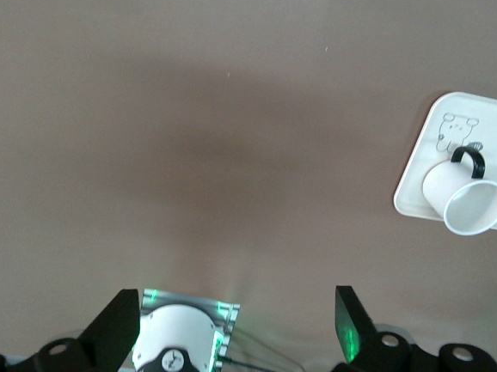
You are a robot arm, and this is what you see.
Q1. How far in front of the tool tip does the black loop handle seen at (478, 170) sit along the approach axis, ignoring sideways offset? I need it in m. A rough figure will do. Leave out the unit.
A1. 0.31

Q2. For alignment with the black loop handle seen at (478, 170), how should the TCP move sideways and vertically in the tool frame? I need it in m. A rough figure will do. Leave out the unit. Use signs: + is right and down.
A2. [0.32, -0.03]

